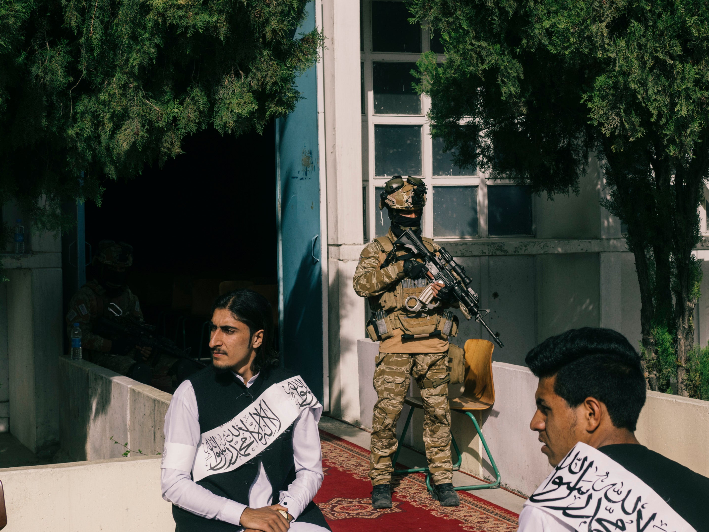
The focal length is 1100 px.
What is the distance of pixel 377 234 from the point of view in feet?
38.0

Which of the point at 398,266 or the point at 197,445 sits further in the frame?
the point at 398,266

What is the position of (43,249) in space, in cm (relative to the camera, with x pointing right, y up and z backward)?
(-271, 14, -991)

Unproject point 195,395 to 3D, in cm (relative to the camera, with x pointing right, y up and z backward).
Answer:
(-62, -51, -438)

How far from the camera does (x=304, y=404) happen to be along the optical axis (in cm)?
446

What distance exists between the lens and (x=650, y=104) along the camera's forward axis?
644 centimetres

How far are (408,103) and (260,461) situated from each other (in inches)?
313

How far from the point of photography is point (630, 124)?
6.60 metres

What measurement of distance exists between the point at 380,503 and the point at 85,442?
239cm

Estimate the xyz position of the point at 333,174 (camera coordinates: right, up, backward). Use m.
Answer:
(-0.19, 0.84, -10.21)

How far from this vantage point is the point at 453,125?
27.1ft

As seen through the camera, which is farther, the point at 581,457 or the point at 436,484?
the point at 436,484

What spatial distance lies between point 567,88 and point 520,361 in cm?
491

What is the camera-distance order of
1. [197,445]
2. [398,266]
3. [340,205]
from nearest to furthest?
[197,445], [398,266], [340,205]

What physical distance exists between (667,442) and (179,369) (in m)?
4.95

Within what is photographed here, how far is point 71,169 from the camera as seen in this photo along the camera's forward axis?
6535 mm

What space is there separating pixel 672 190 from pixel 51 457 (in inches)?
219

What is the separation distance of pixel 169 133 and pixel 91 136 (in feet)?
1.41

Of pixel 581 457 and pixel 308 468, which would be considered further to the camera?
pixel 308 468

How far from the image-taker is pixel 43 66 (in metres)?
6.03

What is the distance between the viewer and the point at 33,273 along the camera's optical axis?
32.0ft

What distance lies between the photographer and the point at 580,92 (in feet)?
24.1

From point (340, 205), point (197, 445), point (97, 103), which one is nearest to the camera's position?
point (197, 445)
